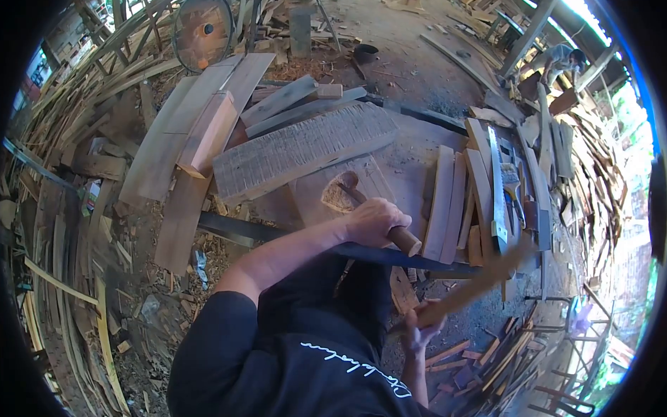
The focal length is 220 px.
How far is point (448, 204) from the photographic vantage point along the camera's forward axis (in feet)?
1.670

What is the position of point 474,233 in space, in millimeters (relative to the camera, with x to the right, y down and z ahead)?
(365, 64, 477)

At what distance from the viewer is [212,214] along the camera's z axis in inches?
19.89

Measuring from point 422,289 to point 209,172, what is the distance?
1.160m

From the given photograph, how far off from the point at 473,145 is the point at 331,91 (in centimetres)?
47.4

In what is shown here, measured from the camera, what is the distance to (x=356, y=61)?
1.535 m

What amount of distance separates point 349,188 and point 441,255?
280 mm

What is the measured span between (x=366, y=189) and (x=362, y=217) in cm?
15.9

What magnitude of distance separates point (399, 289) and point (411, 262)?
2.107 feet

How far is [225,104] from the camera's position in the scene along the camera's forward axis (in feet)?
1.553

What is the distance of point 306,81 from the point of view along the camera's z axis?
57.4 cm

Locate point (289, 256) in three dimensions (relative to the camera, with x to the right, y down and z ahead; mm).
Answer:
(-72, 78, 346)

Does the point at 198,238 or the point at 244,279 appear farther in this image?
the point at 198,238

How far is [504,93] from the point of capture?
1.686 meters

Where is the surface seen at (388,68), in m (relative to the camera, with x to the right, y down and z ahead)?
(0.484, -1.220, 1.576)

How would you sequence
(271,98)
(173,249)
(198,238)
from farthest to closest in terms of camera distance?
1. (198,238)
2. (271,98)
3. (173,249)

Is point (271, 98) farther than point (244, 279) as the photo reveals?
Yes

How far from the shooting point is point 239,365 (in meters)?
0.157

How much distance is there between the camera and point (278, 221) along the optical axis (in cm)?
51.2

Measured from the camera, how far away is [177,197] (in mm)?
491

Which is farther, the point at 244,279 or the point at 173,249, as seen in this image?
the point at 173,249

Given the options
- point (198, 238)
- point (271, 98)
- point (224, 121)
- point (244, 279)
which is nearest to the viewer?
point (244, 279)

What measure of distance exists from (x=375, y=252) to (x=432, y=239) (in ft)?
0.479
